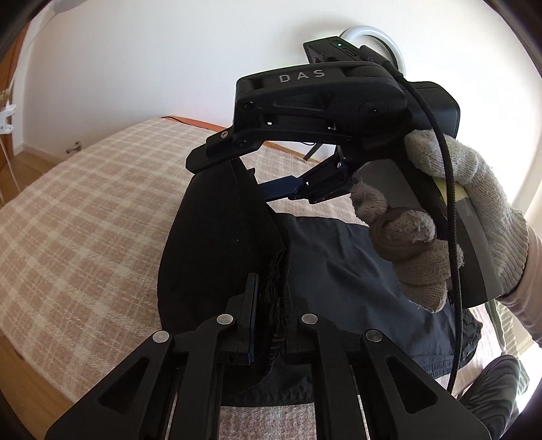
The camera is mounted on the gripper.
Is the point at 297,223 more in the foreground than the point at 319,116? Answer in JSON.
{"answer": false}
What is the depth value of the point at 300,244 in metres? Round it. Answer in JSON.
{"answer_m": 0.24}
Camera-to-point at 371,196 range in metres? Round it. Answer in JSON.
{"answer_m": 0.11}
